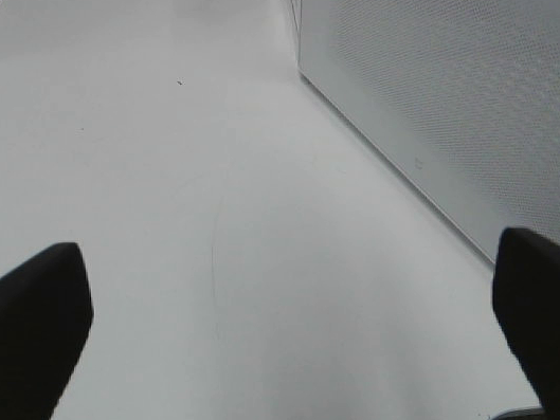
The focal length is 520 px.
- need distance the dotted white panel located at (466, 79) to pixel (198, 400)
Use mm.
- About 271 millimeters, straight-line.
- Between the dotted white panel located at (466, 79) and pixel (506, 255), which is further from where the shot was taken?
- The dotted white panel located at (466, 79).
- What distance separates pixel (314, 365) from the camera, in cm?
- I'd estimate 36.6 centimeters.
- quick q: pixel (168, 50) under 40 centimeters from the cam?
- no
